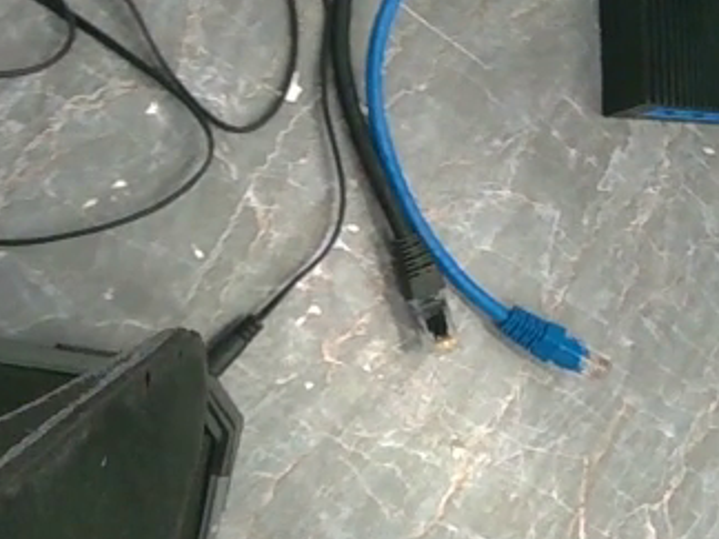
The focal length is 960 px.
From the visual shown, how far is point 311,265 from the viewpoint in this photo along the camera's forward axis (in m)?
0.33

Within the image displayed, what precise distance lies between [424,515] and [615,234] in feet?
0.44

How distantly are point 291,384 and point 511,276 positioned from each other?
93 mm

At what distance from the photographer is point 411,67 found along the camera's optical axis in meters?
0.35

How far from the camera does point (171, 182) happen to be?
31.9 centimetres

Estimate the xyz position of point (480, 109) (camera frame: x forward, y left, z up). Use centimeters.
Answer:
(35.8, -4.6, 6.0)

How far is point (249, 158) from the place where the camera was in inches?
12.89

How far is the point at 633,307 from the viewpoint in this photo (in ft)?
1.25

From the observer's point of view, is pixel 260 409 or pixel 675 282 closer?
pixel 260 409

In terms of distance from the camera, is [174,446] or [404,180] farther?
[404,180]

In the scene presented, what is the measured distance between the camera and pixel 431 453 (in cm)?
34.7

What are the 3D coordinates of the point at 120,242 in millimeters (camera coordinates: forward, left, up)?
(313, 73, 9)

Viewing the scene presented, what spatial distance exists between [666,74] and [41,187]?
0.741 feet

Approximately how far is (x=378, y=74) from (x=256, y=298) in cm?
8.7

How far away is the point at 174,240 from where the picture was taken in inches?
12.53

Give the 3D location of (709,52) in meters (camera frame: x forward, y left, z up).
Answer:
(0.364, -0.139, 0.087)

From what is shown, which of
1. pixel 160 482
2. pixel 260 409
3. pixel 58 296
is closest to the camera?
pixel 160 482

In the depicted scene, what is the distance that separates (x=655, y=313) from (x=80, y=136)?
0.23 meters

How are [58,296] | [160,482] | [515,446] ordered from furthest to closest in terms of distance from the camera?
[515,446] > [58,296] > [160,482]

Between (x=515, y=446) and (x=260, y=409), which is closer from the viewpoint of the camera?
(x=260, y=409)

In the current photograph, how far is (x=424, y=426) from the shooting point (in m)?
0.35

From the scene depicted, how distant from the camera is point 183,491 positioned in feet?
0.47

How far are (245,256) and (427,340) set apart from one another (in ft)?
0.24
